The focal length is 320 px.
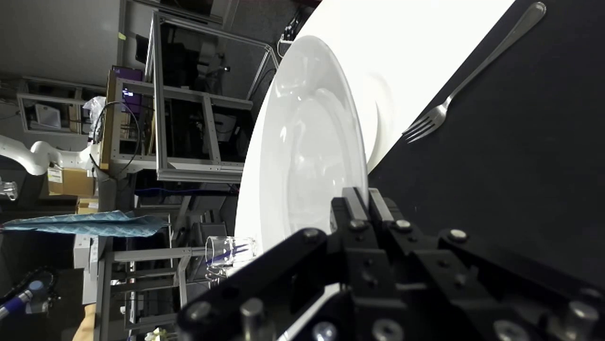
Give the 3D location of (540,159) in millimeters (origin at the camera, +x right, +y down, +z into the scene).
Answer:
(221, -9, 295)

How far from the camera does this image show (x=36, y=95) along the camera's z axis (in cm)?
381.9

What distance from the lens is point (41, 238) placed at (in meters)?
3.93

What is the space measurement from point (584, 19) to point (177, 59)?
3.98m

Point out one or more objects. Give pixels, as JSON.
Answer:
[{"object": "plate", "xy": [315, 156]}]

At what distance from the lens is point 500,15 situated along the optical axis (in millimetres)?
337

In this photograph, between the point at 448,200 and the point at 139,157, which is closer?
the point at 448,200

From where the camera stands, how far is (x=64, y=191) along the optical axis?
2939 mm

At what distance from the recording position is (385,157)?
46.6 centimetres

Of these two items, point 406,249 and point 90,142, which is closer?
point 406,249

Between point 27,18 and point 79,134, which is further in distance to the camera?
point 79,134

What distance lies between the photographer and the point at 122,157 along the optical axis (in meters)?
2.03

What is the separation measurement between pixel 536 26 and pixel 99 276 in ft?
10.02

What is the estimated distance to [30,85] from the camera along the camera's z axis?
3.84 m

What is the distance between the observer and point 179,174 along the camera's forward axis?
57.90 inches

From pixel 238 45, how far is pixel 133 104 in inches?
49.22

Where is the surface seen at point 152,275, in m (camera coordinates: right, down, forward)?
(-1.734, 1.265, 3.867)

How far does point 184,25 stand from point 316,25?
1.99 metres
